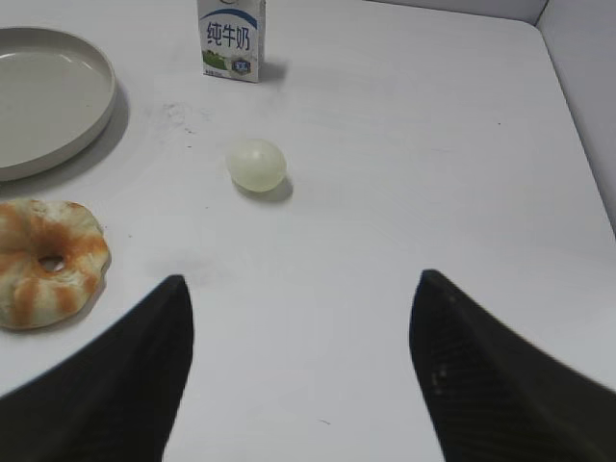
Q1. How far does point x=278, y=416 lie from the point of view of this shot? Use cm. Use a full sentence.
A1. The depth of point x=278, y=416 is 33.0 cm.

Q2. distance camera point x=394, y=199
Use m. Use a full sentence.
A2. The distance between the lens and point x=394, y=199 is 0.446 m.

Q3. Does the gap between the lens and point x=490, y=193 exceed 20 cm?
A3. Yes

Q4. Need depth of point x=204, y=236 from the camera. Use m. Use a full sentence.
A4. In this image, the depth of point x=204, y=236 is roughly 0.418 m.

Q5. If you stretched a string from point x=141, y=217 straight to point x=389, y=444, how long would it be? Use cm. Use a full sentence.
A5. The segment joining point x=141, y=217 and point x=389, y=444 has a length of 27.8 cm.

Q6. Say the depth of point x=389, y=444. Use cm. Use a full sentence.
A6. In camera coordinates, point x=389, y=444 has a depth of 31.7 cm.

